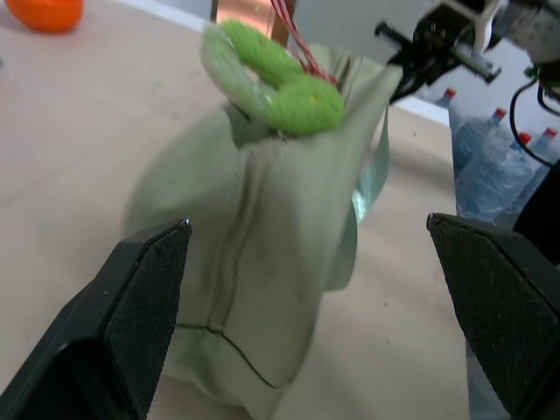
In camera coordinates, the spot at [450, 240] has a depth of 0.092 m.
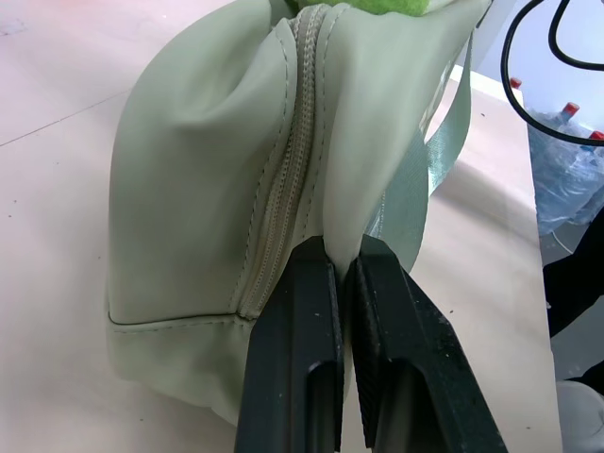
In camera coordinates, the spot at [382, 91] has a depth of 0.082 m.
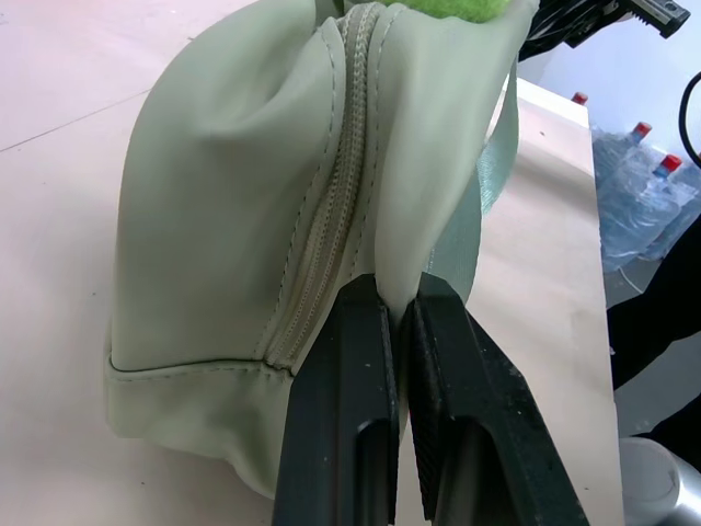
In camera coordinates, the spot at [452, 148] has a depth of 0.083 m.
